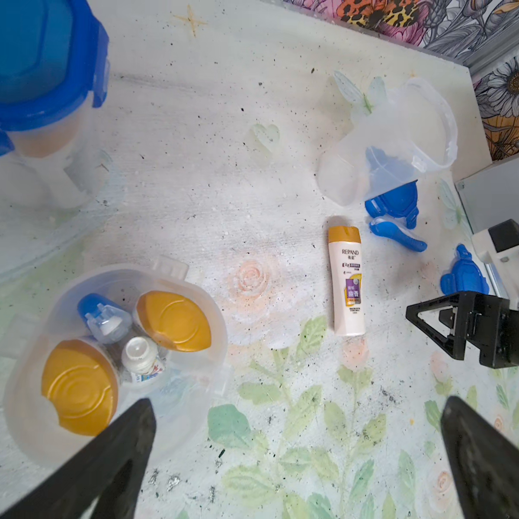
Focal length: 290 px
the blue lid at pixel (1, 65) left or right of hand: left
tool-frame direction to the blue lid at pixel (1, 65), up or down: up
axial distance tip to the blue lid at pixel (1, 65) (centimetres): 7
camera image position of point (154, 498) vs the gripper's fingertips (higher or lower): lower
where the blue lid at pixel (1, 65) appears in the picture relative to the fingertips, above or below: above
